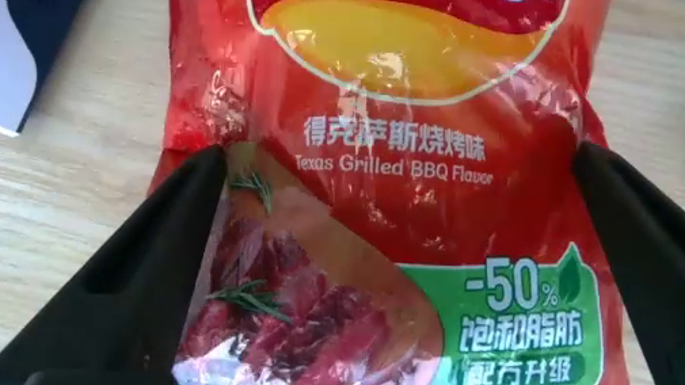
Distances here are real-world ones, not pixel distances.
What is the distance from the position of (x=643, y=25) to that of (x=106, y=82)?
0.214 meters

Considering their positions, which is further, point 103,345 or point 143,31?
point 143,31

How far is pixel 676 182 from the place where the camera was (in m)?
0.165

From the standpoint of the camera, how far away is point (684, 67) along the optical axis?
0.167 metres

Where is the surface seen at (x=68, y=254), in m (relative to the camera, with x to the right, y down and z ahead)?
(-0.100, 0.023, 0.169)

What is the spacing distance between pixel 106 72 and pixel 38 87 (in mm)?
23

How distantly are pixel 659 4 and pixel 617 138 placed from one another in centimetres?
6.0

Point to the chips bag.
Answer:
(399, 114)

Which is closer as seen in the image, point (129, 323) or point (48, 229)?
point (129, 323)

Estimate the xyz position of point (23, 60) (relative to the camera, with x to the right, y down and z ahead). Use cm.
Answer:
(-11.6, -4.8, 16.6)

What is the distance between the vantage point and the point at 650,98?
0.546 feet

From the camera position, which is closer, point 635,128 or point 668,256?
point 668,256

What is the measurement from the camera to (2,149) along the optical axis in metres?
0.173

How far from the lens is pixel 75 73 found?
0.174 metres

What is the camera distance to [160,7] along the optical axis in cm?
17.5

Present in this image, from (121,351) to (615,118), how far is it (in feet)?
0.589

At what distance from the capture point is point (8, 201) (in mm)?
171

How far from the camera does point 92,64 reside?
0.174 meters
